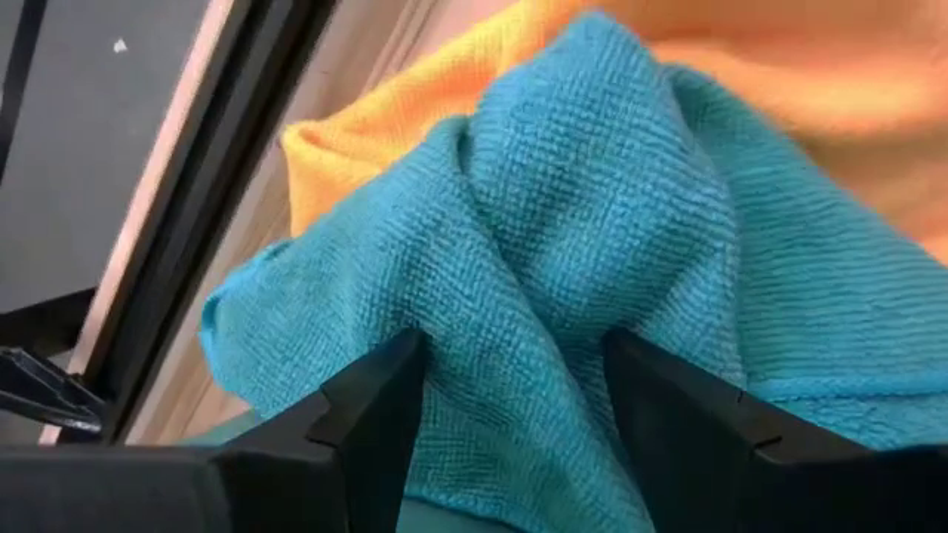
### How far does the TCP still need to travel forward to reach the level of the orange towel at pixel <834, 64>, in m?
That'd be 0.017 meters.

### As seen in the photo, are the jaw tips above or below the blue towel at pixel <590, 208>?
In the photo, the jaw tips are below the blue towel at pixel <590, 208>.

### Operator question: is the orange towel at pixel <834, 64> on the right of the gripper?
yes

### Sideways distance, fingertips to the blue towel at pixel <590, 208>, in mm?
Looks like 11 millimeters right.

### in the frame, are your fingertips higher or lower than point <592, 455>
The fingertips are higher in the frame.

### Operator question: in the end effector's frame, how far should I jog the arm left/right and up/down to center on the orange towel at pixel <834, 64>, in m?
Go 0.068 meters right and 0.062 meters up.

